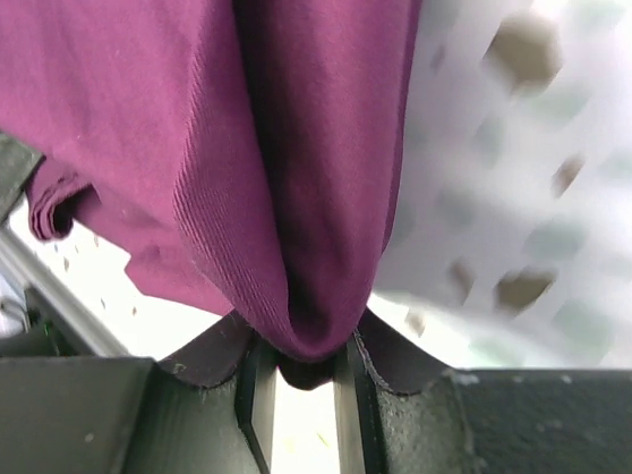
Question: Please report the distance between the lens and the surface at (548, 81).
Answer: The depth is 0.121 meters.

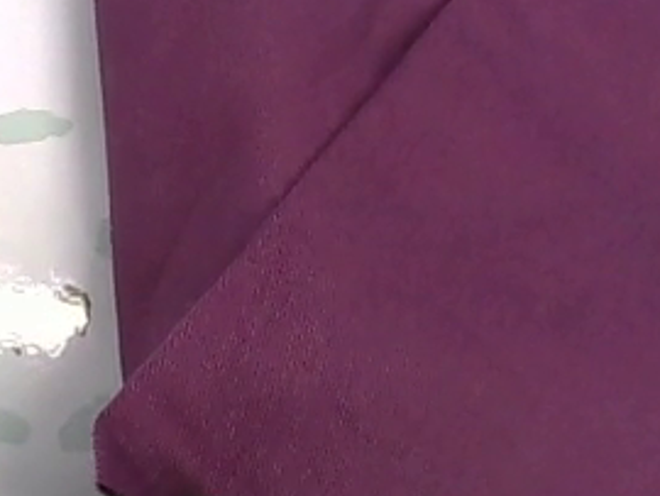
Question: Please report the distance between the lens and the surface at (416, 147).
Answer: The depth is 0.206 meters.

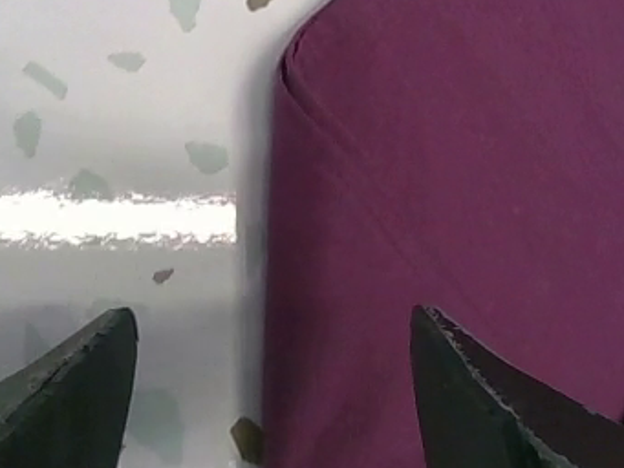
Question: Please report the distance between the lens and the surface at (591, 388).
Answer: The depth is 0.246 meters.

